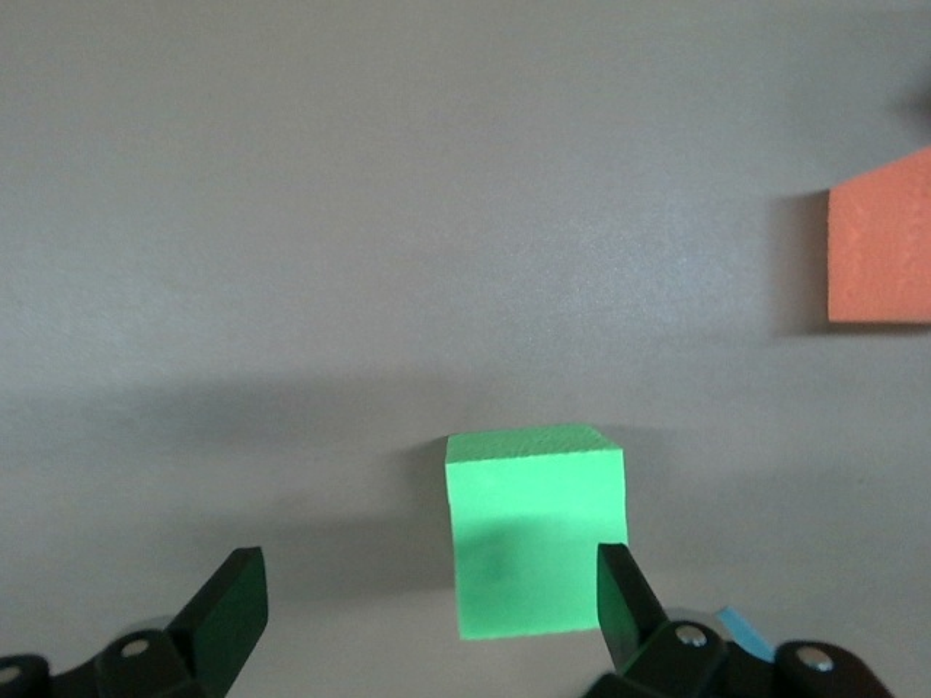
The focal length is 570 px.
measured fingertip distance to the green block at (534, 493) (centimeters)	4.1
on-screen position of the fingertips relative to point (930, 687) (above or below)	above
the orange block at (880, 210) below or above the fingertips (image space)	above
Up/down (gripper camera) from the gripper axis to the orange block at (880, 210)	up
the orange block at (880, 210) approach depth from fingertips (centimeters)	6.5
